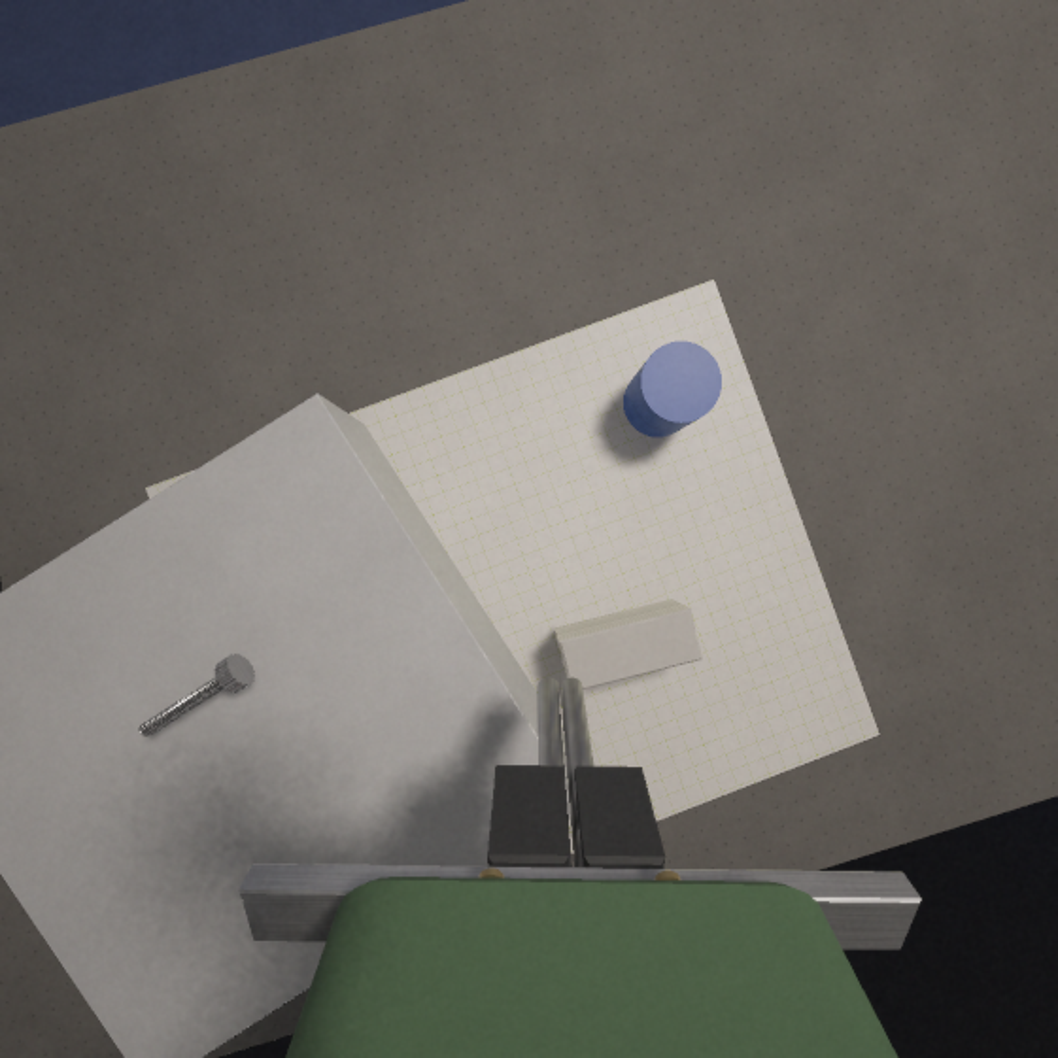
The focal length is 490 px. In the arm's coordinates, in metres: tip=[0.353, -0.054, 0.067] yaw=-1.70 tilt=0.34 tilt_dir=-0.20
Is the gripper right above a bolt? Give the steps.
Bolt: at (227, 677)
Going straight down, the gripper lands at: (543, 625)
Offset right in the image ≈ -0.125 m
Offset up in the image ≈ -0.005 m
Image right, in the arm's axes = (cos(yaw), sin(yaw)) = (cos(-1.70), sin(-1.70)) = (-0.129, -0.992)
Image up, in the arm's axes = (-sin(yaw), cos(yaw)) = (0.992, -0.129)
Move = offset right × image right + offset up × image up = -0.125 × (-0.129, -0.992) + (-0.005) × (0.992, -0.129) = (0.011, 0.125) m
Target = tip + move = (0.353, -0.054) + (0.011, 0.125) = (0.364, 0.071) m
Length of the move = √(0.011² + 0.125²) = 0.125 m
Lined up (within 0.02 m)? 0.125 ≥ 0.02, so no
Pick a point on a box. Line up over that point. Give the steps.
Box: at (261, 766)
Going straight down, the gripper lands at: (543, 625)
Offset right in the image ≈ -0.120 m
Offset up in the image ≈ -0.046 m
Image right, in the arm's axes = (cos(yaw), sin(yaw)) = (cos(-1.70), sin(-1.70)) = (-0.129, -0.992)
Image up, in the arm's axes = (-sin(yaw), cos(yaw)) = (0.992, -0.129)
Move = offset right × image right + offset up × image up = -0.120 × (-0.129, -0.992) + (-0.046) × (0.992, -0.129) = (-0.030, 0.125) m
Target = tip + move = (0.353, -0.054) + (-0.030, 0.125) = (0.323, 0.071) m
Length of the move = √((-0.030)² + 0.125²) = 0.129 m
Lined up to begin with (within 0.02 m)? 0.129 ≥ 0.02, so no
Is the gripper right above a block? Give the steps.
Block: at (628, 643)
Going straight down, the gripper lands at: (543, 625)
Offset right in the image ≈ 0.041 m
Offset up in the image ≈ -0.002 m
Image right, in the arm's axes = (cos(yaw), sin(yaw)) = (cos(-1.70), sin(-1.70)) = (-0.129, -0.992)
Image up, in the arm's axes = (-sin(yaw), cos(yaw)) = (0.992, -0.129)
Move = offset right × image right + offset up × image up = 0.041 × (-0.129, -0.992) + (-0.002) × (0.992, -0.129) = (-0.007, -0.040) m
Target = tip + move = (0.353, -0.054) + (-0.007, -0.040) = (0.346, -0.094) m
Length of the move = √((-0.007)² + (-0.040)²) = 0.041 m
Lined up (within 0.02 m)? 0.041 ≥ 0.02, so no
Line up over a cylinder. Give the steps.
Cylinder: at (673, 390)
Going straight down, the gripper lands at: (543, 625)
Offset right in the image ≈ 0.058 m
Offset up in the image ≈ 0.120 m
Image right, in the arm's axes = (cos(yaw), sin(yaw)) = (cos(-1.70), sin(-1.70)) = (-0.129, -0.992)
Image up, in the arm's axes = (-sin(yaw), cos(yaw)) = (0.992, -0.129)
Move = offset right × image right + offset up × image up = 0.058 × (-0.129, -0.992) + 0.120 × (0.992, -0.129) = (0.112, -0.073) m
Target = tip + move = (0.353, -0.054) + (0.112, -0.073) = (0.465, -0.127) m
Length of the move = √(0.112² + (-0.073)²) = 0.134 m
Lined up to begin with (within 0.02 m)? 0.134 ≥ 0.02, so no
